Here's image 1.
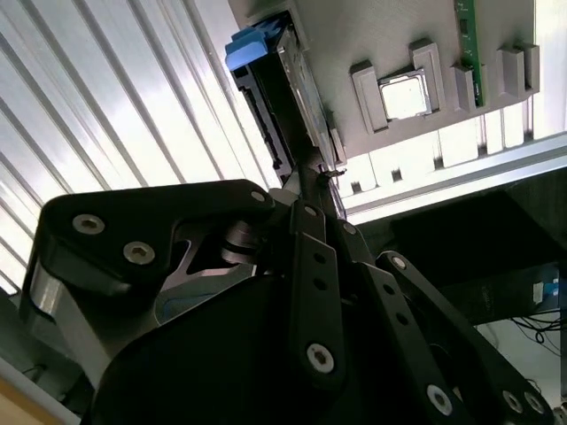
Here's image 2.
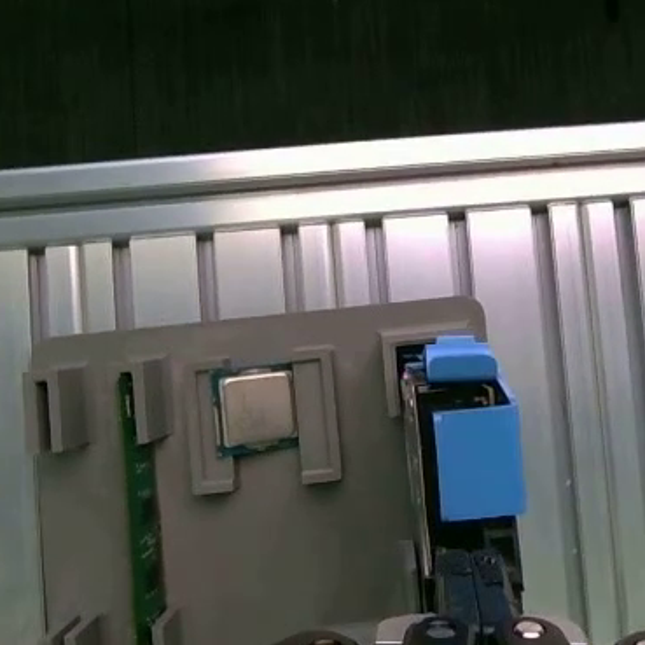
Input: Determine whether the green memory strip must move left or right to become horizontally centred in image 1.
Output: left
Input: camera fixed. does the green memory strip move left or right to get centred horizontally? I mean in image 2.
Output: right
